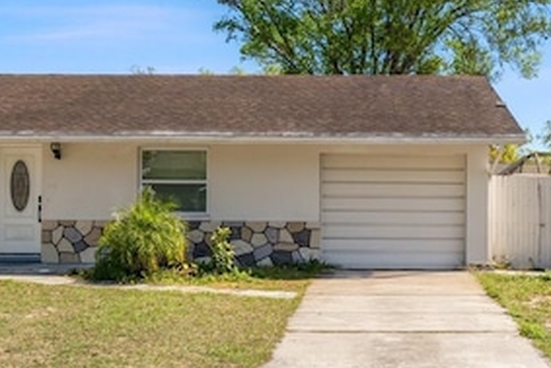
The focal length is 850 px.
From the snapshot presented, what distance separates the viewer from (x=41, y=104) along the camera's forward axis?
57.2ft

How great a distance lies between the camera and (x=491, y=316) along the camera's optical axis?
10541mm

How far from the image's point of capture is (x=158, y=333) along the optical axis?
9417 millimetres

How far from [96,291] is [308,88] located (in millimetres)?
7037

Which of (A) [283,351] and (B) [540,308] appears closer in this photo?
(A) [283,351]

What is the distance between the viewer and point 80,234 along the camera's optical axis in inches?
657

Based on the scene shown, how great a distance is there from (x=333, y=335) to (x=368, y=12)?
22.7 meters

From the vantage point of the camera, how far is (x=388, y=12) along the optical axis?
31.0m

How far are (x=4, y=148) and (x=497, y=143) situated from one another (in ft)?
30.6

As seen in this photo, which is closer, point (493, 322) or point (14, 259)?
point (493, 322)

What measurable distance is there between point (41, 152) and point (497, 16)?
2097 cm

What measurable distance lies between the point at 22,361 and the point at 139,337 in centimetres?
135

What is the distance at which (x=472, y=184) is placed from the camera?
51.9ft

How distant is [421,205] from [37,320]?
8046 mm

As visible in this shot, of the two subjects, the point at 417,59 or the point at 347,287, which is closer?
the point at 347,287

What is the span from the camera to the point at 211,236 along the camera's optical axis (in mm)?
16228

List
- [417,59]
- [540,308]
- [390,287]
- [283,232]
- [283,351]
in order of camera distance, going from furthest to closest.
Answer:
[417,59], [283,232], [390,287], [540,308], [283,351]

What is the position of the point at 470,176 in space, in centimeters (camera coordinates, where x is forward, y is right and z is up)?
(1587, 369, 15)

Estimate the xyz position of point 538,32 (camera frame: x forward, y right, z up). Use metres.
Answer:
(32.48, 10.25, 5.95)

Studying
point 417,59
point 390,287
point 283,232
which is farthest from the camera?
point 417,59

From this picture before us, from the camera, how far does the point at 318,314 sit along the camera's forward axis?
35.9 ft

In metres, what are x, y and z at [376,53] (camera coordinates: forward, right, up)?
(31.78, 3.80, 4.88)

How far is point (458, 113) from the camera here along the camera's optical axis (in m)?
16.0
